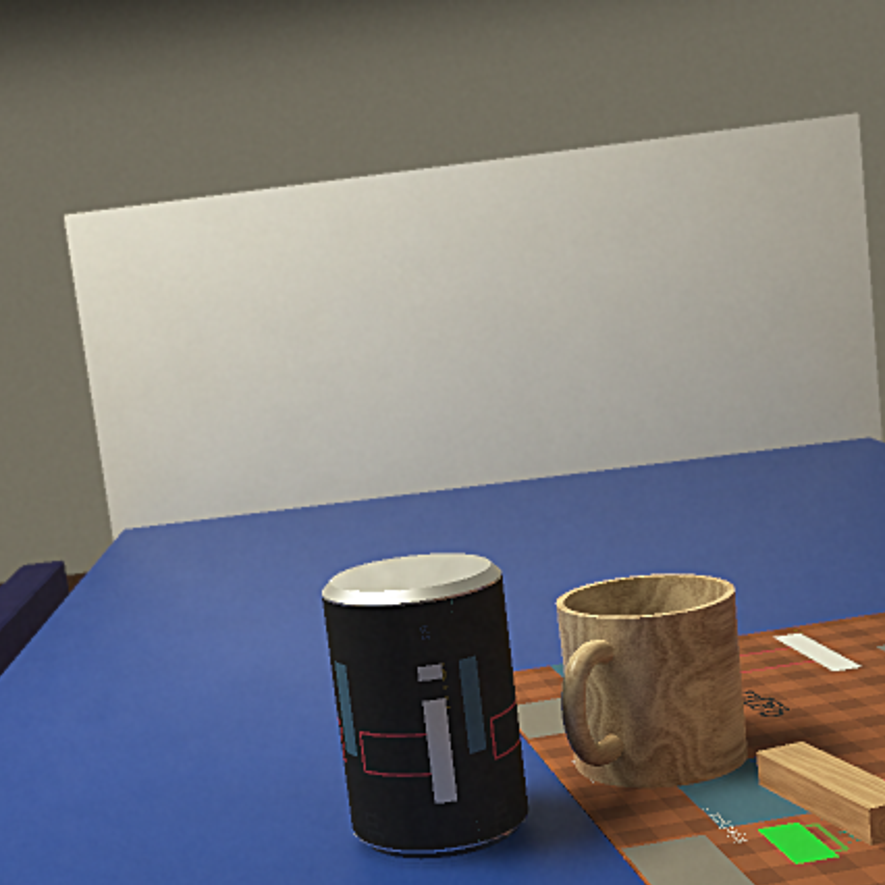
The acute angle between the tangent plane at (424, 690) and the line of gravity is 0°.
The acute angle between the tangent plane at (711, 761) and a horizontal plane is 89°.
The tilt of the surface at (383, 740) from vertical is 0°.
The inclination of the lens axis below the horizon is 7°.
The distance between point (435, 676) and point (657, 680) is 0.109 m.
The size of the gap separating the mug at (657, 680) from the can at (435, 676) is 0.018 m.
